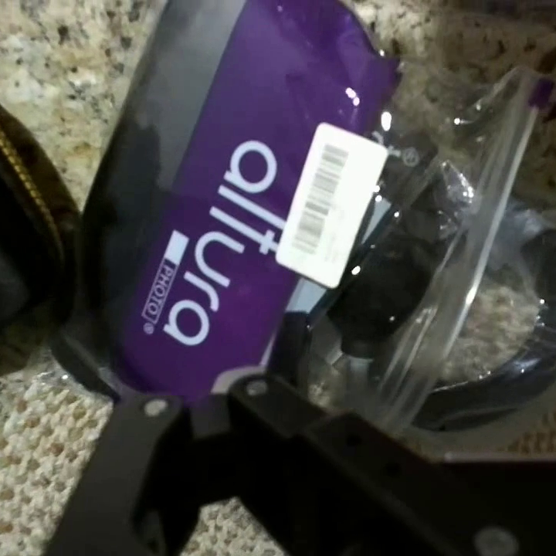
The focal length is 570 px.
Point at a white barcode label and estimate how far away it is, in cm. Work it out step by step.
Position in the image: (344, 161)
Opposite edges: (307, 276), (354, 134)
Size in the image = √((354 - 307)² + (276 - 134)²) = 150 px
Actual size ≈ 5.1 cm
Distance = focal length × actual size / size in the image = 570 × 5.1 / 150 = 19.4 cm
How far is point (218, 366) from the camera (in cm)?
21.3
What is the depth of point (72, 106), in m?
0.229
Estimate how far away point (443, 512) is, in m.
0.074
